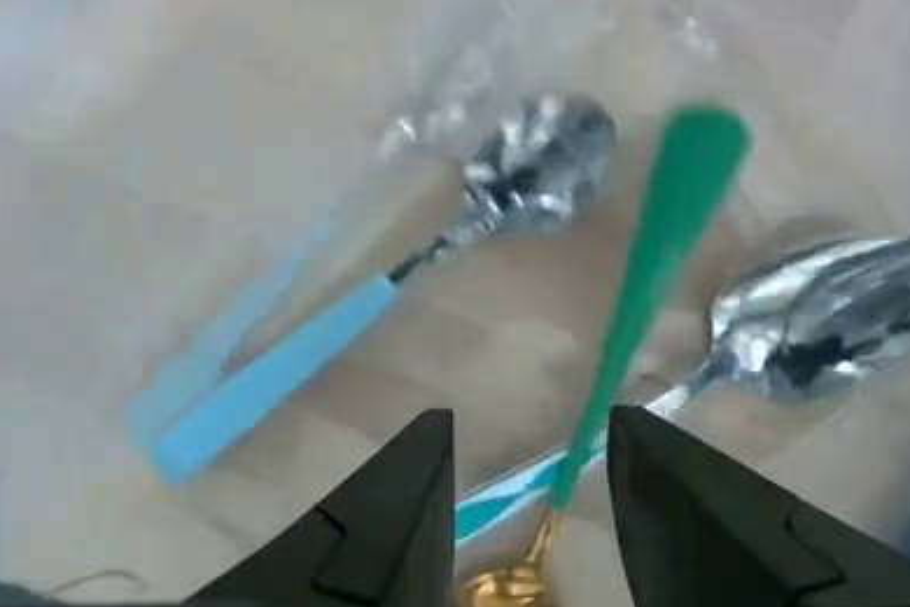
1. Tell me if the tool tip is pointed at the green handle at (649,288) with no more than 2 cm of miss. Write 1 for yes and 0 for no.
0
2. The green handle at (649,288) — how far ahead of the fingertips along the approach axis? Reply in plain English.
The along-axis distance from the fingertips to the green handle at (649,288) works out to 0.106 m.
